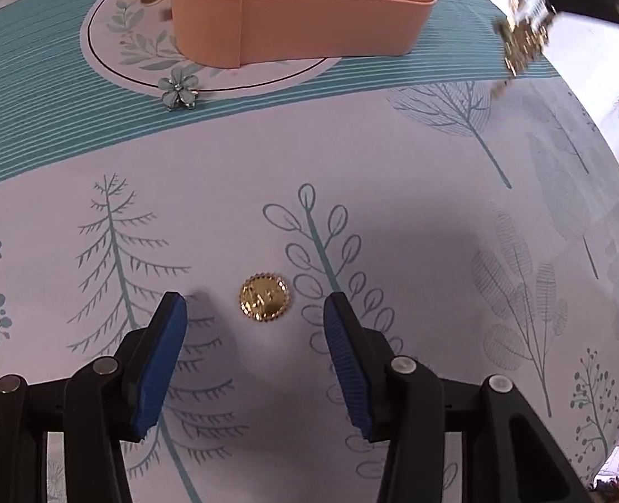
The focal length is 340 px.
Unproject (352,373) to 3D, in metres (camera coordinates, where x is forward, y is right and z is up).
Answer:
(0.090, 0.013, -0.034)

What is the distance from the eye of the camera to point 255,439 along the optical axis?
0.396 feet

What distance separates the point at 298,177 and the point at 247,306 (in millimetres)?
65

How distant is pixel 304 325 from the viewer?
0.139 metres

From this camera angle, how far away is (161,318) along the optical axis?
0.097 meters

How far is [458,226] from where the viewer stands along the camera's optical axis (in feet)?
0.557

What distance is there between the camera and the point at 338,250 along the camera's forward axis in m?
0.152

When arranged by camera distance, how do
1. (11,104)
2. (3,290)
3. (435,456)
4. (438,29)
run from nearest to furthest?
(435,456) < (3,290) < (11,104) < (438,29)

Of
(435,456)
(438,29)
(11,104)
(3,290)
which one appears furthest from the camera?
(438,29)

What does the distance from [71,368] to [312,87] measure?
0.190 m

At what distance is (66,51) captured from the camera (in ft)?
0.522

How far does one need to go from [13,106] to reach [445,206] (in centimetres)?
26.5

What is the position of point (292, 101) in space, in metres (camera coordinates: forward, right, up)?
(0.175, -0.008, 0.081)

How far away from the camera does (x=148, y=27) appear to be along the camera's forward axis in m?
0.177

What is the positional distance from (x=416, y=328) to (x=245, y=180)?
10.4cm

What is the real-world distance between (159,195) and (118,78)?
88 mm

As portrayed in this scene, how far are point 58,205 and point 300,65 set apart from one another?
0.518ft

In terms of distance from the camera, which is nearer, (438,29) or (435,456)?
(435,456)

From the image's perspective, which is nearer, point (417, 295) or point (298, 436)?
point (298, 436)

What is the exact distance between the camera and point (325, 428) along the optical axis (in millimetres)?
127

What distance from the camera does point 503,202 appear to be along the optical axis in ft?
0.598

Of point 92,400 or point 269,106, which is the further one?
point 269,106

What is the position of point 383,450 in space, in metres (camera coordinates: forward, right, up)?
(0.128, 0.035, -0.086)
